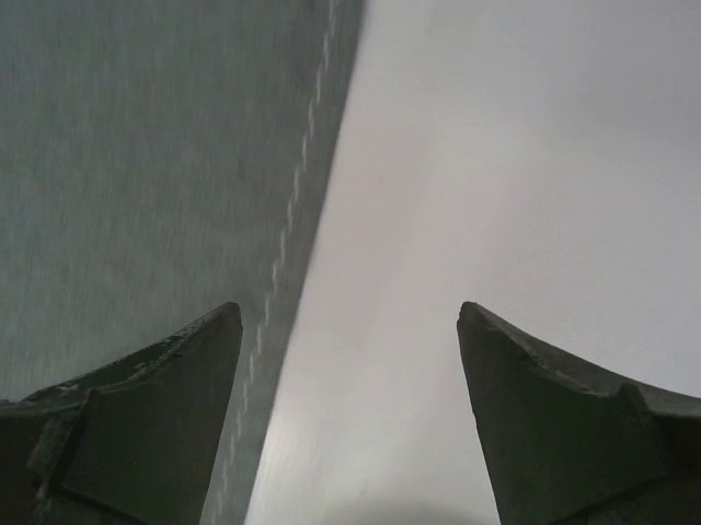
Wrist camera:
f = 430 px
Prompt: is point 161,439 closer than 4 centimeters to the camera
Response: no

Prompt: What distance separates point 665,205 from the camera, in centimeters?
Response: 29.0 centimeters

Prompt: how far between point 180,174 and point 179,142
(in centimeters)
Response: 2.2 centimeters

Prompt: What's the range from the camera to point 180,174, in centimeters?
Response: 30.1 centimeters

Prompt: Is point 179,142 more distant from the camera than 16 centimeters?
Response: yes

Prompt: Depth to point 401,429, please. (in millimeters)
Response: 313 millimeters

